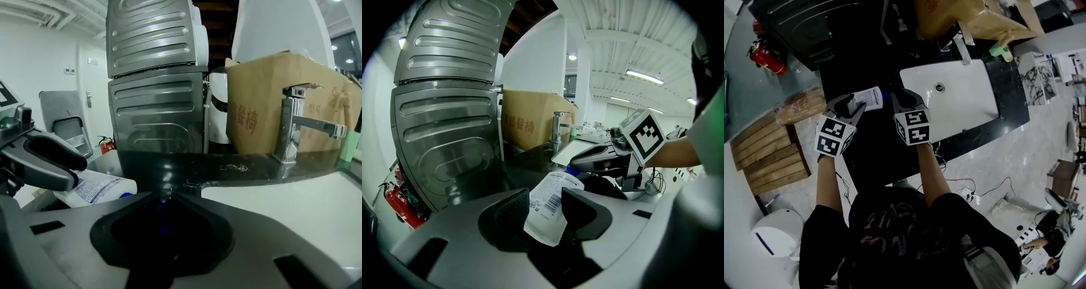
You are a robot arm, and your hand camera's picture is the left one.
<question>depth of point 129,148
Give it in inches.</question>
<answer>23.5 inches</answer>
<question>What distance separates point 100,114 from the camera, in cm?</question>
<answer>186.8 centimeters</answer>
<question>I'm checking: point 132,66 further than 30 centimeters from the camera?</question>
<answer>yes</answer>
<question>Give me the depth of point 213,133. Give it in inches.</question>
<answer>46.8 inches</answer>
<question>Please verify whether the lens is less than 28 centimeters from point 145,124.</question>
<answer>no</answer>
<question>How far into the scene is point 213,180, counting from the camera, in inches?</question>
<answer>7.7 inches</answer>
